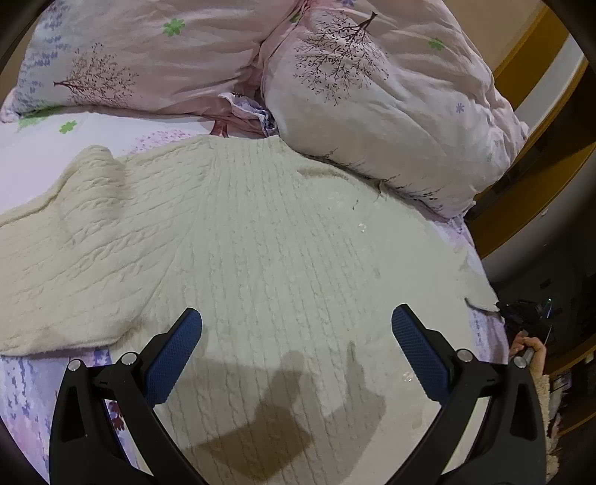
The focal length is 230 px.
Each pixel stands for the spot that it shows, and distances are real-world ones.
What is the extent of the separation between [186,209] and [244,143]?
122 mm

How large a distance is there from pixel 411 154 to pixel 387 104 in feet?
0.29

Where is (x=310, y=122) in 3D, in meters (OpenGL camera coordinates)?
(0.016, 0.148, -0.257)

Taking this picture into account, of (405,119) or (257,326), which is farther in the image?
(405,119)

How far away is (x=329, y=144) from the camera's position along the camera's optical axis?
28.3cm

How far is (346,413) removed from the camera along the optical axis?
13.3cm

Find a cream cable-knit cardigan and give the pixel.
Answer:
[260,243]

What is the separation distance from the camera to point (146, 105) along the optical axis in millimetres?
191

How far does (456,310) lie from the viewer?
0.977 feet

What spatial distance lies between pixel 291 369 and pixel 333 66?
11.83 inches

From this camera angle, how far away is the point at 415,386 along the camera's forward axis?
176 mm

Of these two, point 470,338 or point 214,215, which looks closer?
point 214,215

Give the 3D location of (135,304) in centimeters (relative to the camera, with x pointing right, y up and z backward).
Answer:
(-9.4, -3.6, -10.5)

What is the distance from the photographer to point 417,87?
22.2 centimetres

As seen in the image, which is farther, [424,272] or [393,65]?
[424,272]

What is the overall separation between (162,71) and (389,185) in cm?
37.4

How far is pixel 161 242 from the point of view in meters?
0.14

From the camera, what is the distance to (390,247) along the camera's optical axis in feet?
0.92
